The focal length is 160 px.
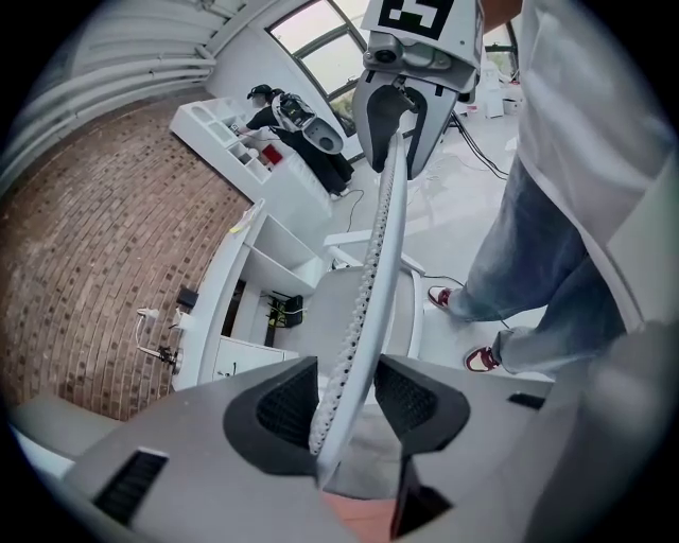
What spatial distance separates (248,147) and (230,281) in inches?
83.89

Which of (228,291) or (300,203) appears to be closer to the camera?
(228,291)

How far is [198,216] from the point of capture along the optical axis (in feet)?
3.369

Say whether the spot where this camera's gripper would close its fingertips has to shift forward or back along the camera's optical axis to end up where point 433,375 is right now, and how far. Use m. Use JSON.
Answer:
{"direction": "back", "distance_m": 0.046}

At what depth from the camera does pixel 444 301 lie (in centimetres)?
72.0

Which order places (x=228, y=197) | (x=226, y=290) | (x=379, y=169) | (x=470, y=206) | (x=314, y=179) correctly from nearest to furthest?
1. (x=379, y=169)
2. (x=226, y=290)
3. (x=470, y=206)
4. (x=228, y=197)
5. (x=314, y=179)

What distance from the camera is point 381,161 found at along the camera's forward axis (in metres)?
0.153

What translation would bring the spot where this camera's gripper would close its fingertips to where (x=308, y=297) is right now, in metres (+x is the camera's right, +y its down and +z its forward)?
(-0.294, 0.166, 1.241)

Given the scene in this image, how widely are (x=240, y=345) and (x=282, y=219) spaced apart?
1.494m

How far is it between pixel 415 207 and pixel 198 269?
1.766 meters

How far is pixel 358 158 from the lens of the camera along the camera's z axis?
2251 mm

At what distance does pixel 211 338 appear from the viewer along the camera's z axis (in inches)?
20.79

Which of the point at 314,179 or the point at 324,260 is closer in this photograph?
the point at 324,260

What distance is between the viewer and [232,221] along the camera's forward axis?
51.98 inches

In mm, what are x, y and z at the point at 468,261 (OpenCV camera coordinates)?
(737, -63, 784)

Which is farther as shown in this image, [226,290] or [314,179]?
[314,179]

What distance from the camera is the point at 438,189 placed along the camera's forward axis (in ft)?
3.754

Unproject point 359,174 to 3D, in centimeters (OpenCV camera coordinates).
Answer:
(24.8, -137.2, 202.3)

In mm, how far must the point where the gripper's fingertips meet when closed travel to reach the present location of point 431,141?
189

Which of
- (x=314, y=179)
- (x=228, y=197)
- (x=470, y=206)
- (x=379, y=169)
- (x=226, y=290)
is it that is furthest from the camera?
(x=314, y=179)

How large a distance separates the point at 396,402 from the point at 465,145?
7.537 feet

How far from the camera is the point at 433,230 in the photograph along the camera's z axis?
100.3 centimetres

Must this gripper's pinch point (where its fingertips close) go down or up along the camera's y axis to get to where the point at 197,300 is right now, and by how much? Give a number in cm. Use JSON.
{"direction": "down", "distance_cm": 12.5}

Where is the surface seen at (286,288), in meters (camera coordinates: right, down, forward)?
(-0.454, 0.141, 1.288)

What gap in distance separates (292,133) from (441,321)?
80.60 inches

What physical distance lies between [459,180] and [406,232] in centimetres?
71.7

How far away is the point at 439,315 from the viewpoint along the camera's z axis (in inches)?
30.10
